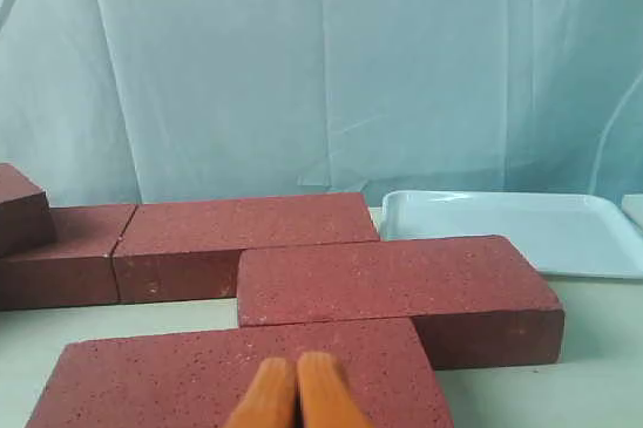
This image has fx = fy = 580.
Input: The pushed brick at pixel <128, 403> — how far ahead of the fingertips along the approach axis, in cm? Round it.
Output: 18cm
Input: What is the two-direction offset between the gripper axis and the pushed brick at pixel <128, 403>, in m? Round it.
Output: 0.10m left, 0.13m down
